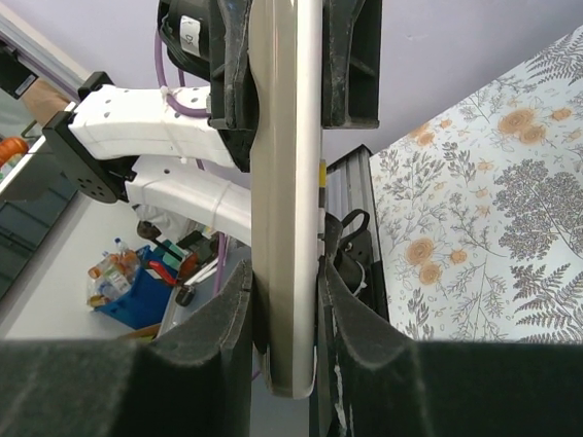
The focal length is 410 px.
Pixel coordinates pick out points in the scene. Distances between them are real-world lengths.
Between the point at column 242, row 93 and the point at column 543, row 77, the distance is 23.2 in.
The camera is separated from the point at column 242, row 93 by 4.4 in.
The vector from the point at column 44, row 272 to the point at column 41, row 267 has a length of 1.3 in.
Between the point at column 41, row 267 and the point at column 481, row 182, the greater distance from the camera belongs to the point at column 41, row 267.
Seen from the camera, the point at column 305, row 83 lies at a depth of 4.2 in.
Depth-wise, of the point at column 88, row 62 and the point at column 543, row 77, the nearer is the point at column 543, row 77.
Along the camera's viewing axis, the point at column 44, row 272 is 85.7 in out.
